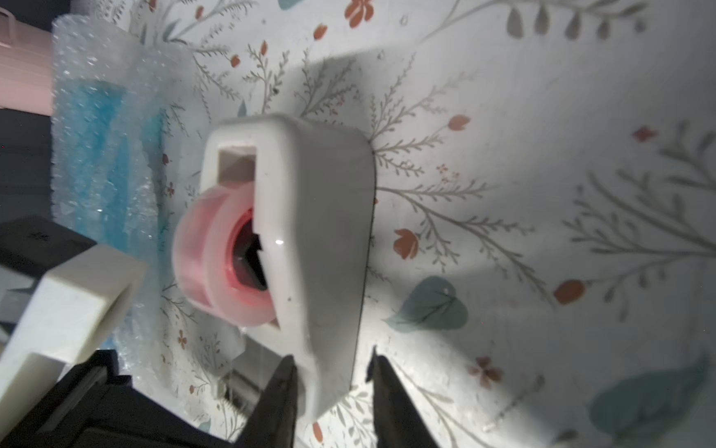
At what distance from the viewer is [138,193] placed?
0.636 ft

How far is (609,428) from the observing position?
8.6cm

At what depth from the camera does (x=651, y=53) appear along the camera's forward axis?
0.254ft

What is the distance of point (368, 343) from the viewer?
0.126 meters

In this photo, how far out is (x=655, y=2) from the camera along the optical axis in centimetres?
7.7

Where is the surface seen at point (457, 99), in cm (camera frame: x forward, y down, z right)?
(10.1, -4.2, 3.6)

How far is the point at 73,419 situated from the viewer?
0.120m

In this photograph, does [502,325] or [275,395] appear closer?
[275,395]

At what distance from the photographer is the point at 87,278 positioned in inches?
3.54

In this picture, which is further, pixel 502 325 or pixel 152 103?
pixel 152 103

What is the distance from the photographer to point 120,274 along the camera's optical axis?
0.330 ft

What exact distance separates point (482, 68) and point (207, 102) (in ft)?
0.572

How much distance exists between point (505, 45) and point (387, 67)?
4.2 centimetres

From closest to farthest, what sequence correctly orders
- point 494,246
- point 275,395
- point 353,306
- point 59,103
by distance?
point 275,395, point 494,246, point 353,306, point 59,103

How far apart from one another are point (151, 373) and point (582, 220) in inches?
12.82

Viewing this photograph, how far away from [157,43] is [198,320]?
0.218 metres

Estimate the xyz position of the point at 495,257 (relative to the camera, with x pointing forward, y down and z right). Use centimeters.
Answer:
(9.9, 1.0, 4.6)
